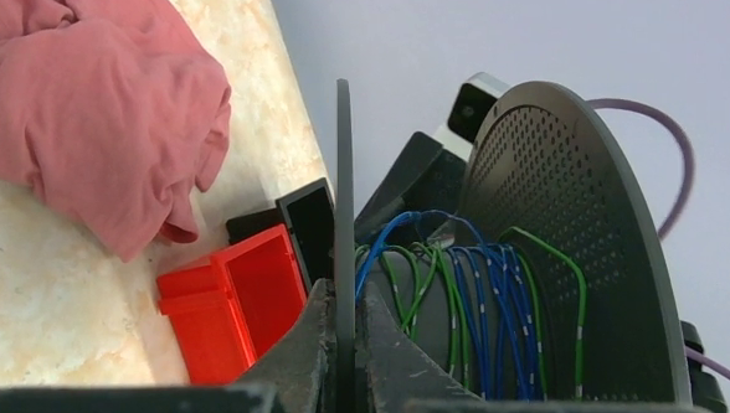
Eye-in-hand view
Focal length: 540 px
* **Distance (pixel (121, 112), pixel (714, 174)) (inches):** 29.3
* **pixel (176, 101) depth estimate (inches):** 18.2
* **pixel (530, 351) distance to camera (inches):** 6.2
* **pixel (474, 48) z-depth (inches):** 31.3
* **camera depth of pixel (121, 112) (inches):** 15.4
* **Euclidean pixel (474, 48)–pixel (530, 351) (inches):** 27.6
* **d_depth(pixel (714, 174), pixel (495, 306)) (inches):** 22.6
